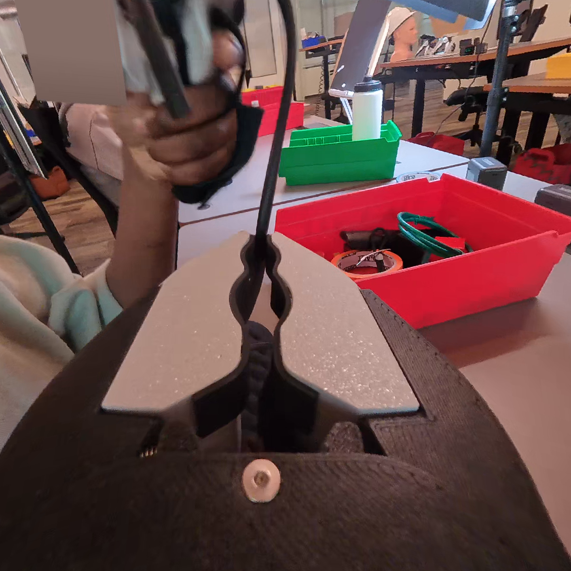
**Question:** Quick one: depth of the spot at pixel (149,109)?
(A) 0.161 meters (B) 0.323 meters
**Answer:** (A) 0.161 meters

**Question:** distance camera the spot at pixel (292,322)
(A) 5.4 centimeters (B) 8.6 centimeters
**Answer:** (B) 8.6 centimeters

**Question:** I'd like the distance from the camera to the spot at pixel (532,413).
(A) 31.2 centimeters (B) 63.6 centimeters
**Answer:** (A) 31.2 centimeters

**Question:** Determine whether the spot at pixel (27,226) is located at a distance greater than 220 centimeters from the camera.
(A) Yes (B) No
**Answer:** (A) Yes

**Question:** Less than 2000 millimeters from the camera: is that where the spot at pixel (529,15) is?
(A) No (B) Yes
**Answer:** (A) No

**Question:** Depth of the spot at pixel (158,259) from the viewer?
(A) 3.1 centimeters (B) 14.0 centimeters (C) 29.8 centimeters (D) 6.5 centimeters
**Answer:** (C) 29.8 centimeters

